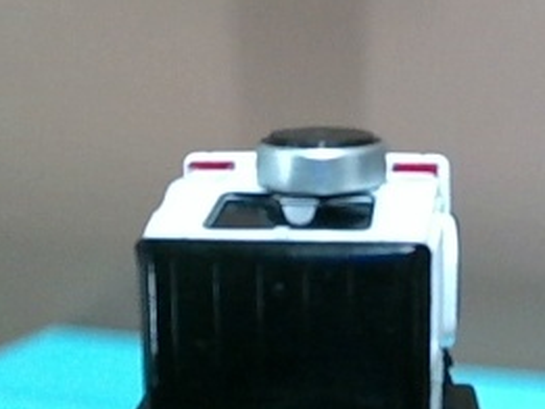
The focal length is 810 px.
- depth reading for pixel (441, 23): 12.0 in
- depth reading for pixel (28, 203): 14.2 in
- depth reading for pixel (418, 17): 12.0 in
